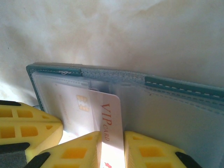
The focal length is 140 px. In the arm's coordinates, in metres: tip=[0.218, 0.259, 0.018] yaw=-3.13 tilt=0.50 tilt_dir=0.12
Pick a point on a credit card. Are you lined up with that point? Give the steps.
Credit card: at (105, 105)
Going straight down, the gripper lands at: (113, 137)
Error right in the picture ≈ -0.005 m
Error up in the picture ≈ 0.026 m
Picture right, in the arm's axes = (cos(yaw), sin(yaw)) = (cos(-3.13), sin(-3.13)) = (-1.000, -0.012)
Picture up, in the arm's axes = (-sin(yaw), cos(yaw)) = (0.012, -1.000)
Move = error right * picture right + error up * picture up = -0.005 * (-1.000, -0.012) + 0.026 * (0.012, -1.000) = (0.005, -0.026) m
Goal = tip + move = (0.218, 0.259) + (0.005, -0.026) = (0.223, 0.233) m
Distance to move = sqrt(0.005^2 + (-0.026)^2) = 0.026 m
Lined up (within 0.02 m)? 0.026 >= 0.02, so no
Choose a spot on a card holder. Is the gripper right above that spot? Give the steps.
Card holder: at (175, 105)
Going straight down, the gripper lands at: (113, 137)
Error right in the picture ≈ 0.032 m
Error up in the picture ≈ 0.035 m
Picture right, in the arm's axes = (cos(yaw), sin(yaw)) = (cos(-3.13), sin(-3.13)) = (-1.000, -0.012)
Picture up, in the arm's axes = (-sin(yaw), cos(yaw)) = (0.012, -1.000)
Move = error right * picture right + error up * picture up = 0.032 * (-1.000, -0.012) + 0.035 * (0.012, -1.000) = (-0.032, -0.035) m
Goal = tip + move = (0.218, 0.259) + (-0.032, -0.035) = (0.186, 0.224) m
Distance to move = sqrt((-0.032)^2 + (-0.035)^2) = 0.047 m
Lined up (within 0.02 m)? 0.047 >= 0.02, so no
